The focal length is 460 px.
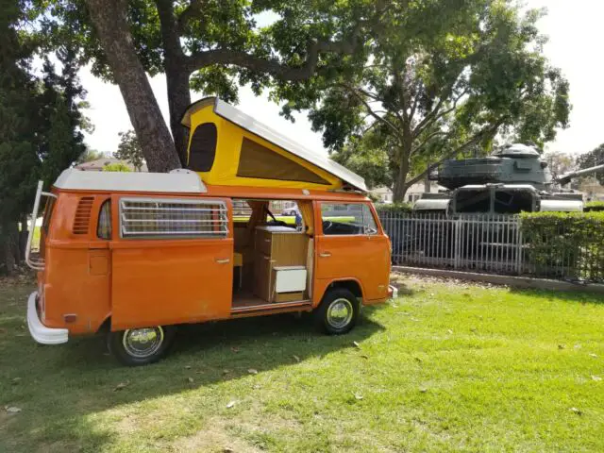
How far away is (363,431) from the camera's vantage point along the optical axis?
3.93 metres

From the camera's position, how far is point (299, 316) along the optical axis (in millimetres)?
7289

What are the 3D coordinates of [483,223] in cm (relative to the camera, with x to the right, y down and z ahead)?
(449, -8, 1136)

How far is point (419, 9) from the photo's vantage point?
405 inches

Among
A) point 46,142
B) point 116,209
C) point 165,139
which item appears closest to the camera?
point 116,209

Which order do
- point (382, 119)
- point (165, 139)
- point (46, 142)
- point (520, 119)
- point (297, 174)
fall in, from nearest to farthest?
point (297, 174) → point (165, 139) → point (46, 142) → point (520, 119) → point (382, 119)

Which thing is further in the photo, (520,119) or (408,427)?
(520,119)

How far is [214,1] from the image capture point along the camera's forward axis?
12.4 m

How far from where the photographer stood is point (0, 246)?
10.6 metres

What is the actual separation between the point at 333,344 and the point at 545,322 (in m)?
3.63

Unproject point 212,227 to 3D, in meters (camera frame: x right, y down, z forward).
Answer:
(-1.07, 0.02, 5.52)

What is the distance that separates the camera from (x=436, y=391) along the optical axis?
468 cm

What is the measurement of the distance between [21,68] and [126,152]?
43.6 meters

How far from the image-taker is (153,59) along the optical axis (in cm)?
1306

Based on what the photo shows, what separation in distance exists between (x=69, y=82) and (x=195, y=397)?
33.6ft

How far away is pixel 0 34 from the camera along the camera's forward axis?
34.8 ft

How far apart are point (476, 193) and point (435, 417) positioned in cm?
964

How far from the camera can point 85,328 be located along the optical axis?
15.7 feet

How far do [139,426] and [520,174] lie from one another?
12.7 metres

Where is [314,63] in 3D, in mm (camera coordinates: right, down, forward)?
(320, -4094, 11547)

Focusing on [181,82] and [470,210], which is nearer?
[181,82]

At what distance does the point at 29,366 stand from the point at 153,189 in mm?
2537

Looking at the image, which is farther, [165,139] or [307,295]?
[165,139]
